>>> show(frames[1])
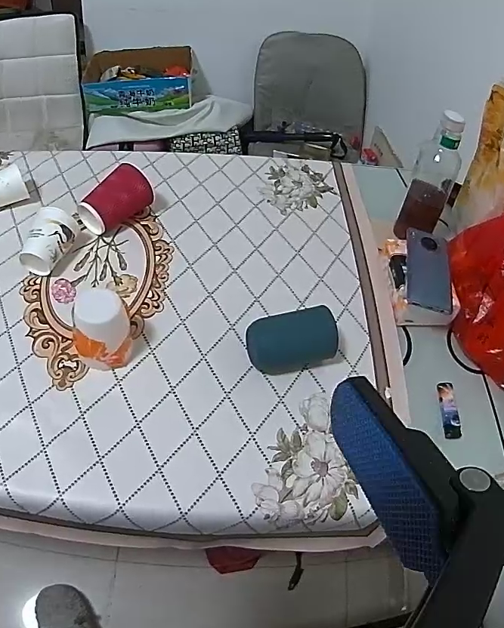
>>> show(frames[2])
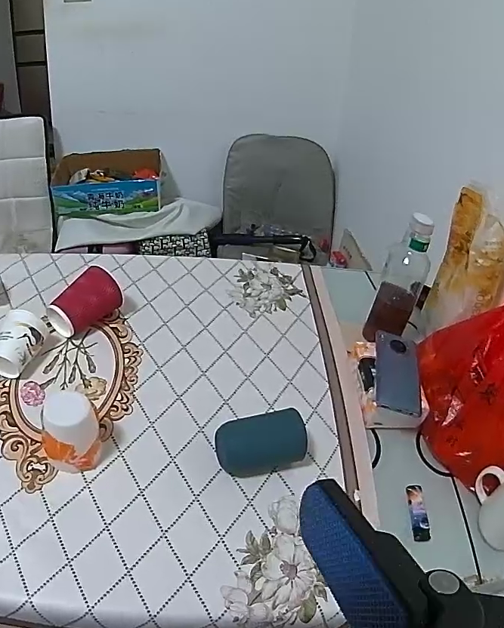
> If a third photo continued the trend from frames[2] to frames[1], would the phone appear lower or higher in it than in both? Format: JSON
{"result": "higher"}
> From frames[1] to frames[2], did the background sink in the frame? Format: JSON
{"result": "yes"}
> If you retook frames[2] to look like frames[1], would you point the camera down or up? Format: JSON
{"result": "down"}
